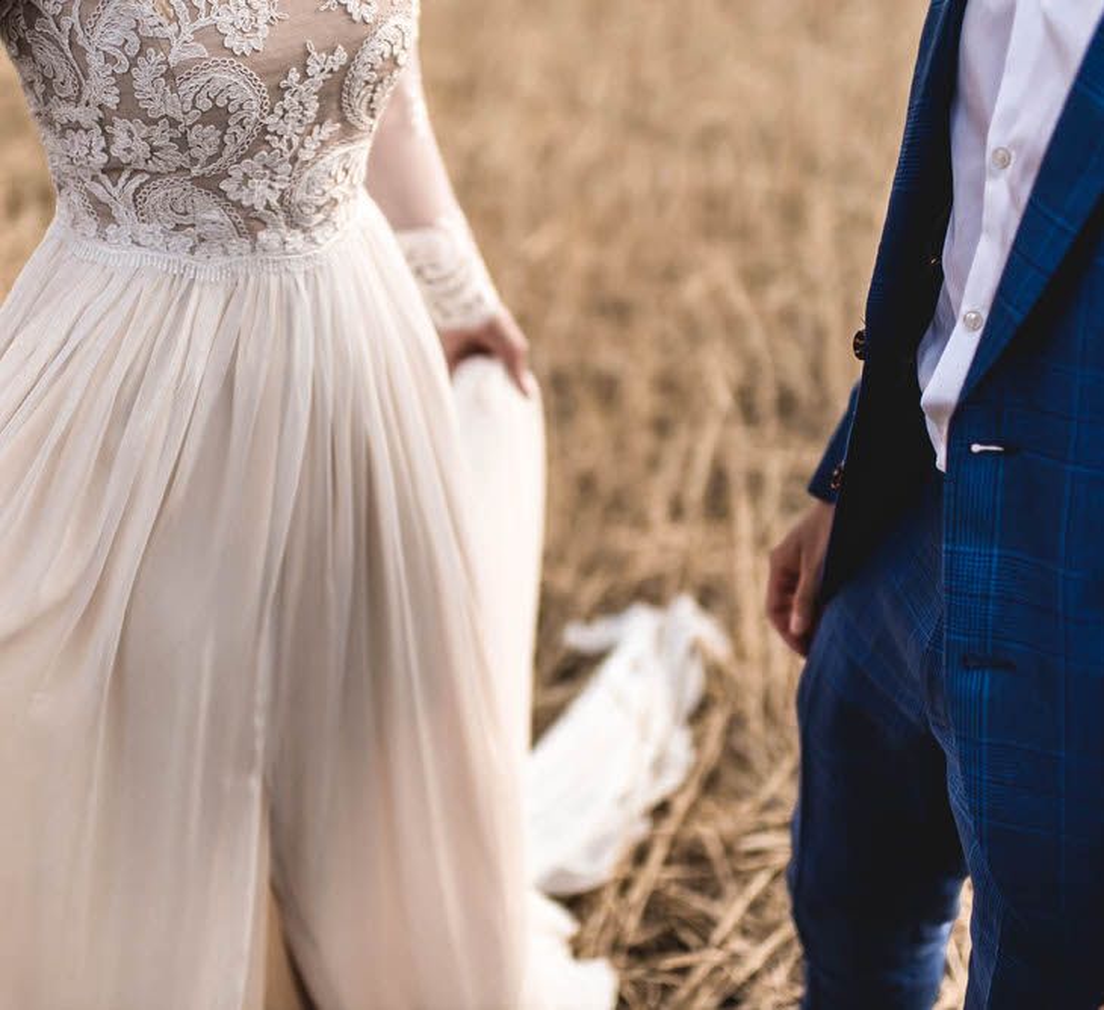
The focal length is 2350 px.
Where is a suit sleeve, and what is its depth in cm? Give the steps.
Pixel: (834, 454)
Edge pixels: (818, 498), (858, 384)
Size in the image = √((858 - 818)² + (498 - 384)²) = 121 px
Real size ≈ 9.3 cm
Depth = focal length · real size / size in the image = 2350 · 9.3 / 121 = 180.6 cm
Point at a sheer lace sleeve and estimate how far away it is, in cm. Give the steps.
Pixel: (428, 210)
Edge pixels: (410, 56), (468, 328)
Size in the image = √((468 - 410)² + (328 - 56)²) = 278 px
Real size ≈ 23.9 cm
Depth = focal length · real size / size in the image = 2350 · 23.9 / 278 = 202.0 cm
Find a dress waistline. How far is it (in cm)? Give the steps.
Pixel: (209, 262)
Edge pixels: (43, 241), (384, 219)
Size in the image = √((384 - 43)² + (241 - 219)²) = 342 px
Real size ≈ 25.7 cm
Depth = focal length · real size / size in the image = 2350 · 25.7 / 342 = 176.6 cm
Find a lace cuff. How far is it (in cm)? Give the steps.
Pixel: (451, 274)
Edge pixels: (425, 226), (477, 327)
Size in the image = √((477 - 425)² + (327 - 226)²) = 114 px
Real size ≈ 9.9 cm
Depth = focal length · real size / size in the image = 2350 · 9.9 / 114 = 204.1 cm
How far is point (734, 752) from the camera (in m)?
2.702
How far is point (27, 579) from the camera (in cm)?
173.3
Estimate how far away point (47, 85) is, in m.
1.688
